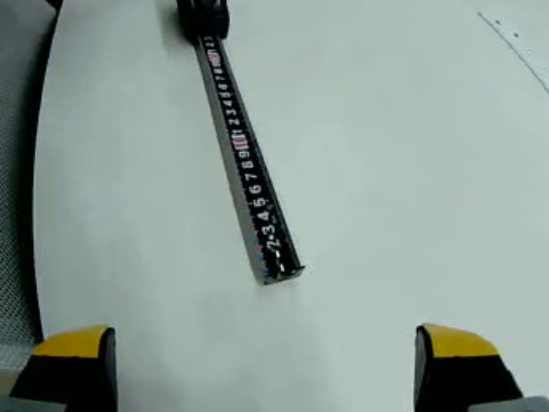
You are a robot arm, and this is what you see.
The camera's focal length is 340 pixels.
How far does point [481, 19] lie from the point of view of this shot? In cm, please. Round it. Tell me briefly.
37 centimeters, roughly.

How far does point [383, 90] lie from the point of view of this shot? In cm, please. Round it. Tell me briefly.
29 centimeters, roughly.

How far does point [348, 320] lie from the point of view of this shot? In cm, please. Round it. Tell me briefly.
20 centimeters, roughly.

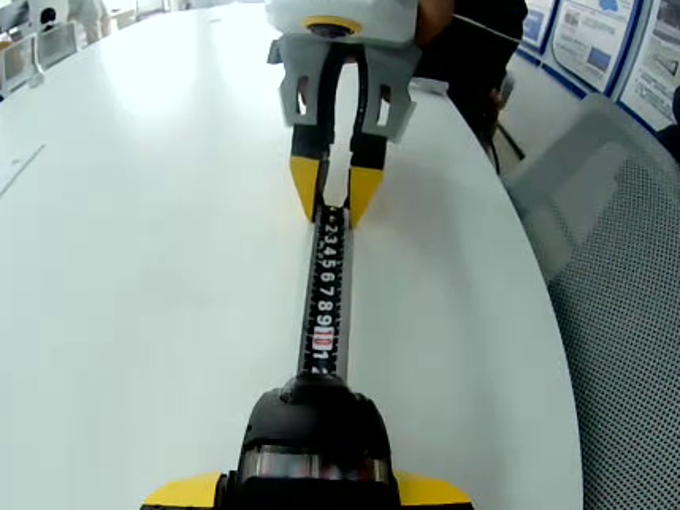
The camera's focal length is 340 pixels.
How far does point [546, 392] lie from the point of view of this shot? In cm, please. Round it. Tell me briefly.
18 centimeters, roughly.

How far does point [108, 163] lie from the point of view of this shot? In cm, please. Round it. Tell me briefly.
30 centimeters, roughly.

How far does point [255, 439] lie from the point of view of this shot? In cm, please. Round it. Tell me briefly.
8 centimeters, roughly.

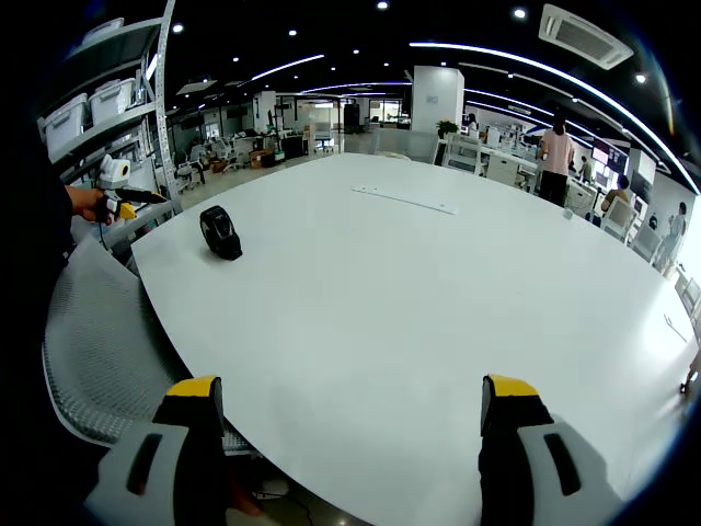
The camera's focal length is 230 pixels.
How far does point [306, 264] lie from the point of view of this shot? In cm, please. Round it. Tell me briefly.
36 centimeters, roughly.

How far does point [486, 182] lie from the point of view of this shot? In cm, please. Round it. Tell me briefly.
84 centimeters, roughly.

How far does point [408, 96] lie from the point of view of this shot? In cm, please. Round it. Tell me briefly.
460 centimeters, roughly.

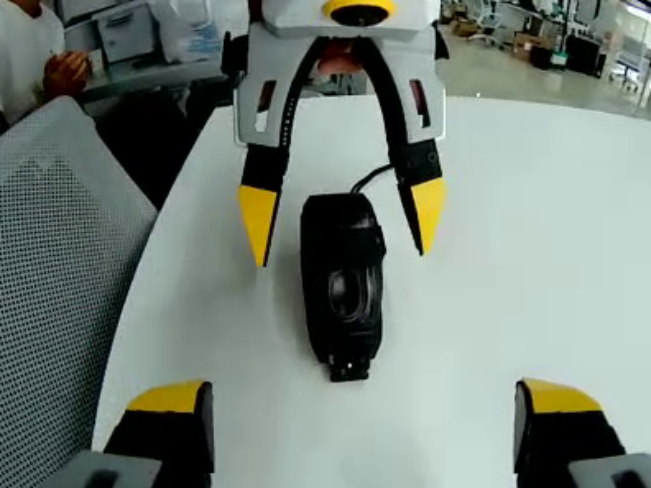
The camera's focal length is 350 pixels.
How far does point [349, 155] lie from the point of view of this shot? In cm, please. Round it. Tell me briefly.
40 centimeters, roughly.

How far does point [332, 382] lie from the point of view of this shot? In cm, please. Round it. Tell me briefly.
21 centimeters, roughly.

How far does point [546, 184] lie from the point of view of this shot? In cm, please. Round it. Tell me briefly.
34 centimeters, roughly.

